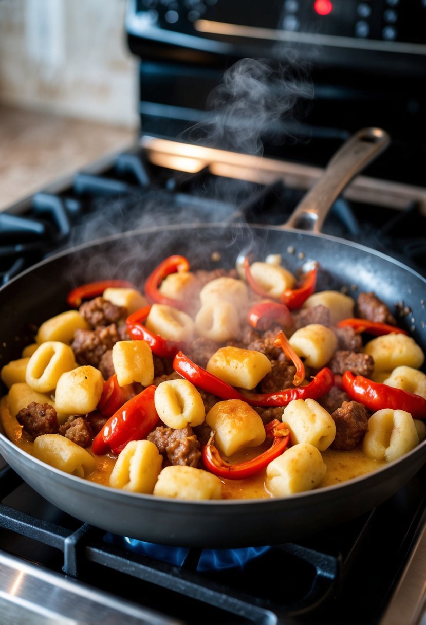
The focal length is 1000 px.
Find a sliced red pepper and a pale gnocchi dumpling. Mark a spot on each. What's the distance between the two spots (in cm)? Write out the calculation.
Sliced red pepper: at (252, 397), depth ~ 63.6 cm
Pale gnocchi dumpling: at (187, 483), depth ~ 53.4 cm
Offset across the image ~ 5.4 cm
Depth offset = 63.6 - 53.4 = 10.2 cm
Distance = sqrt(offset across the image**2 + depth offset**2) = sqrt(5.4**2 + 10.2**2) = 11.5 cm
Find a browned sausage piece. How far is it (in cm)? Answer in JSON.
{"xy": [177, 445], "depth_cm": 57.4}
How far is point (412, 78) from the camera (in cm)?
85.0
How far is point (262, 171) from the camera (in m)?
0.952
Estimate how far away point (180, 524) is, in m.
0.509
